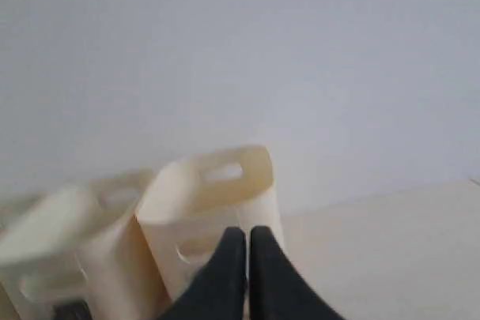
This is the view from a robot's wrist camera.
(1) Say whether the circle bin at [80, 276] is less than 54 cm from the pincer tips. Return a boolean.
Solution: true
